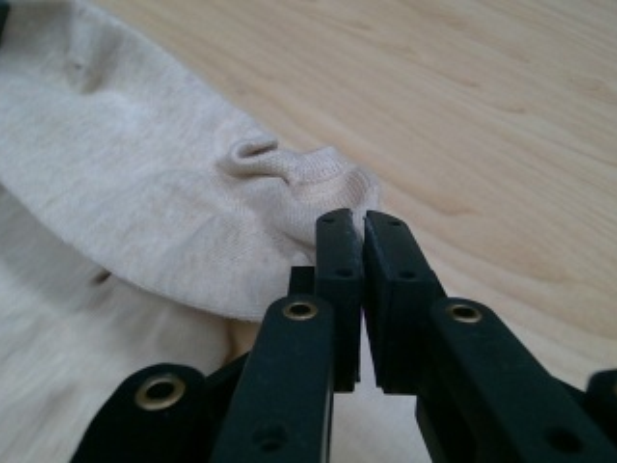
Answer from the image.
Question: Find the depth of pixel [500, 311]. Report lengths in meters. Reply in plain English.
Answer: The depth of pixel [500, 311] is 0.164 meters.

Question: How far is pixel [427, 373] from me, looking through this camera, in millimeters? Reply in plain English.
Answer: From where the picture was taken, pixel [427, 373] is about 74 millimeters away.

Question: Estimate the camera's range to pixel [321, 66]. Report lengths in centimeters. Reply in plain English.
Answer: Pixel [321, 66] is at a depth of 25.1 centimeters.

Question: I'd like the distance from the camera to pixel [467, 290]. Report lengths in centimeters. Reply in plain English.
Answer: Relative to the camera, pixel [467, 290] sits at a depth of 16.8 centimeters.

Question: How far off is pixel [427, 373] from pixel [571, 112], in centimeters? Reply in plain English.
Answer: Straight-line distance, pixel [571, 112] to pixel [427, 373]: 24.7 centimeters.

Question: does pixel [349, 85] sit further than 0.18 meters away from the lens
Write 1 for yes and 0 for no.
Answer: 1

